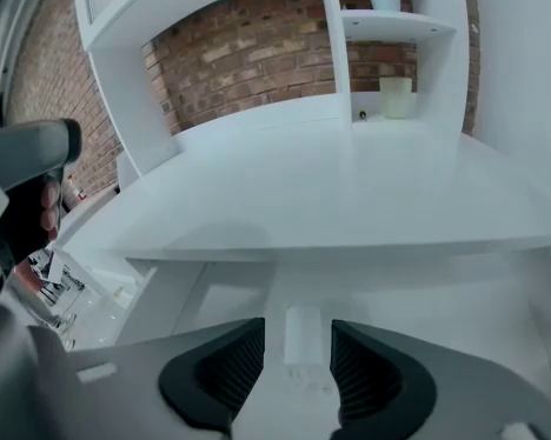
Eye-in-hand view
viewer distance to the open white desk drawer @ (456, 320): 13 centimetres.
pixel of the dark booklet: No dark booklet in view.
